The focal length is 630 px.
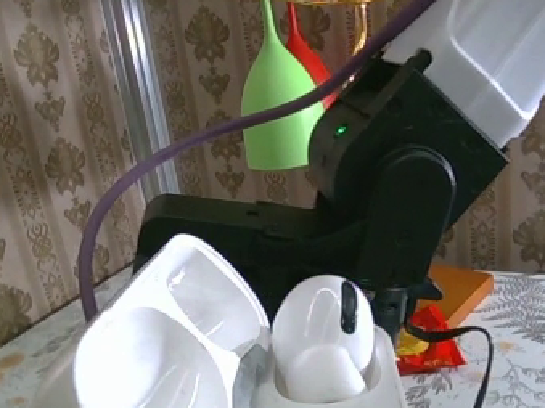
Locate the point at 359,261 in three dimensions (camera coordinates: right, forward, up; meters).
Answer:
(0.034, 0.244, -0.023)

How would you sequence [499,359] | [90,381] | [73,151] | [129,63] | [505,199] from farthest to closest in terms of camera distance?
[129,63] → [73,151] → [505,199] → [499,359] → [90,381]

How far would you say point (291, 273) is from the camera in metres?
0.265

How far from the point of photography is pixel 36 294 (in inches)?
30.50

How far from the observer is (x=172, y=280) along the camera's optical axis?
0.287 feet

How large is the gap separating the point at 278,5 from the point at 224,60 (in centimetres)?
10.8

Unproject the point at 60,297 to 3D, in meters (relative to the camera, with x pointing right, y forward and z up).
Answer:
(-0.267, 0.808, -0.120)

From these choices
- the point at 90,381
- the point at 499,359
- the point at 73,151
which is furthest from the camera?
the point at 73,151

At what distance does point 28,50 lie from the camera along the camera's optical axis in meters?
0.769

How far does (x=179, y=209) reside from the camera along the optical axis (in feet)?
0.876

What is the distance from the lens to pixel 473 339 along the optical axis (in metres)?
0.577

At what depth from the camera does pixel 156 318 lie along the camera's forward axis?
0.248 feet

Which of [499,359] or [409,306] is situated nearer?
[409,306]

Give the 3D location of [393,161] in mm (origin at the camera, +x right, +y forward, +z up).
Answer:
(46, 235, 16)

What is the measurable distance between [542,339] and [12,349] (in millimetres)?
555

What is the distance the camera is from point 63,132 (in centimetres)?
81.4

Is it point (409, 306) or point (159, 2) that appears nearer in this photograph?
point (409, 306)

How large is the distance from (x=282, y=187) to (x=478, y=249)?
0.918 feet

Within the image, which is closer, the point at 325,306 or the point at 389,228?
the point at 325,306

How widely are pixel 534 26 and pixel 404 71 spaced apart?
0.056 meters

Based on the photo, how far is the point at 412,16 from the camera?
0.918 ft

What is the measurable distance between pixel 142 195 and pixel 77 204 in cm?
12.7

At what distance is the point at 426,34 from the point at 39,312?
0.655m
